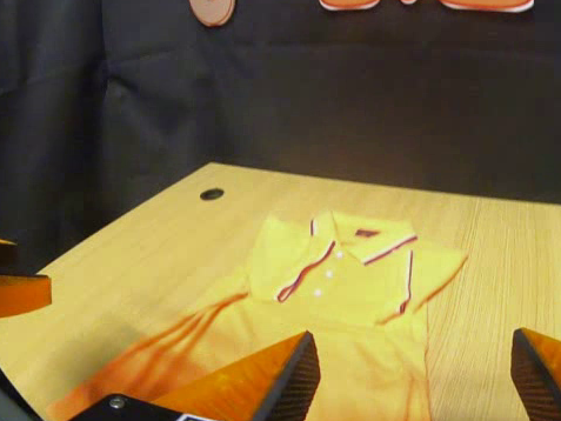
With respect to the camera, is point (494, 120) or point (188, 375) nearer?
point (188, 375)

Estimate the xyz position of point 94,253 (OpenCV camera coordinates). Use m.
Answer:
(-0.330, 0.089, 0.598)

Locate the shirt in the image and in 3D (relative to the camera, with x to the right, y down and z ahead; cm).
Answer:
(345, 352), at (5.3, 15.5, 33.8)

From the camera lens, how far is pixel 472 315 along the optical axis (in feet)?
1.162

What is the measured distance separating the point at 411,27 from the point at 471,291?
47.7cm

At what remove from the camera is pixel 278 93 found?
2.519ft

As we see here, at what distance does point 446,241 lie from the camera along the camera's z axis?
500 mm

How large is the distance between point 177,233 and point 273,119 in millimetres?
359

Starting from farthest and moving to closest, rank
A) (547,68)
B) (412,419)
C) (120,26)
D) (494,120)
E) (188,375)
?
(120,26) > (494,120) > (547,68) > (188,375) > (412,419)

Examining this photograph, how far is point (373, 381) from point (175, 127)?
0.924m

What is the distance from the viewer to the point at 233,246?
1.890 ft

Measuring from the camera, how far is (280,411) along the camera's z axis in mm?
105

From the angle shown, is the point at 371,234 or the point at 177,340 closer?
the point at 177,340

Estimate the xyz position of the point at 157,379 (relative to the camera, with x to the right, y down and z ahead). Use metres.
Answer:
(-0.139, 0.190, 0.335)

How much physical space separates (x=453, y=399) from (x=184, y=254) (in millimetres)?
428

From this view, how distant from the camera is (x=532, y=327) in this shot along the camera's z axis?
0.310 metres

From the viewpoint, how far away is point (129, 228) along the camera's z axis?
67.0cm

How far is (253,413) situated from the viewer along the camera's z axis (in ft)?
0.317
